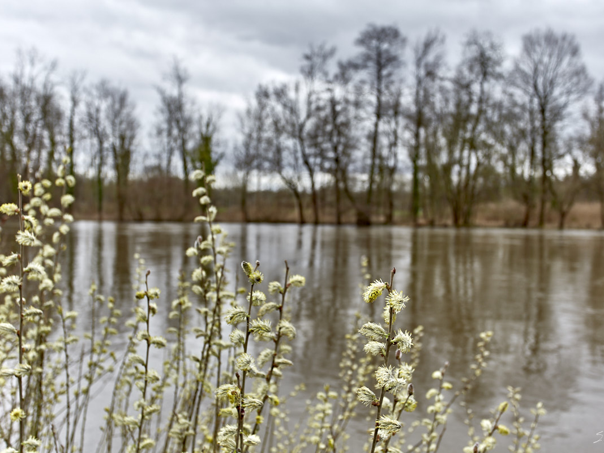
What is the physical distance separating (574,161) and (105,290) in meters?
34.2

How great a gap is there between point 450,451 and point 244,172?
3735cm

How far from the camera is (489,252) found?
50.2ft

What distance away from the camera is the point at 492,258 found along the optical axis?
540 inches

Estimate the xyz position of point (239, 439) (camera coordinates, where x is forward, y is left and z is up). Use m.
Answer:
(1.44, 0.19, -0.65)

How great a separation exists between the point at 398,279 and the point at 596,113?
2905 cm

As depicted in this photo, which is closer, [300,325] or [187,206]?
[300,325]

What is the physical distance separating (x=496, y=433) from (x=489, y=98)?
31758mm

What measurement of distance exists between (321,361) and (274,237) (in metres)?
16.6

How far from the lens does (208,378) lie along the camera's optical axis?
2.87 metres

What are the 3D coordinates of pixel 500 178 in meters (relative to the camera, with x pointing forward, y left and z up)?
(35.82, -15.46, 3.72)

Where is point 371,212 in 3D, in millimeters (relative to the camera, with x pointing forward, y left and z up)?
(34699, -5165, 1079)

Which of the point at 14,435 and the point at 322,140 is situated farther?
the point at 322,140

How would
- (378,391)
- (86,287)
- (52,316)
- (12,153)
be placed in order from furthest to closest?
(12,153) > (86,287) > (52,316) > (378,391)

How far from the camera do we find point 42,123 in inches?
1356

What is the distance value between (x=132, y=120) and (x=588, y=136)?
3567 cm

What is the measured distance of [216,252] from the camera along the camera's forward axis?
2.44m

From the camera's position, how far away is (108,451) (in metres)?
2.52

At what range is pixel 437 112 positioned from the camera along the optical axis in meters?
32.2

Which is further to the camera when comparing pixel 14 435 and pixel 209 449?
pixel 14 435

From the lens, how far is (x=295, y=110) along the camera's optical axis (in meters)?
33.7

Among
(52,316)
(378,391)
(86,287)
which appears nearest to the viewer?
(378,391)

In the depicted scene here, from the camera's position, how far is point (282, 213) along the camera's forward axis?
3848 cm
